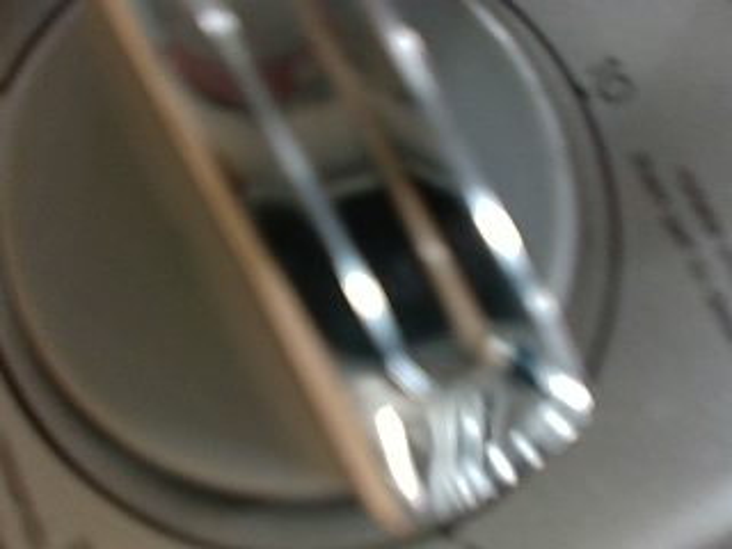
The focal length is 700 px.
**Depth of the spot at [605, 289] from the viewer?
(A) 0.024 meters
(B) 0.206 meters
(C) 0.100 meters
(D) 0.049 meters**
(D)

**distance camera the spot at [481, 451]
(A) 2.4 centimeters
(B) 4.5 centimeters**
(B)

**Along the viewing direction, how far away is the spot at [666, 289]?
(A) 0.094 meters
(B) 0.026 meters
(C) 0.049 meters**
(C)

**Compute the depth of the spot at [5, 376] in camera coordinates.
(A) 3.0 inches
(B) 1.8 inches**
(B)

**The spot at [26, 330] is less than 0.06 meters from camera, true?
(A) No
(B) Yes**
(B)

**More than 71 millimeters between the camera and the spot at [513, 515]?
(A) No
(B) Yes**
(A)

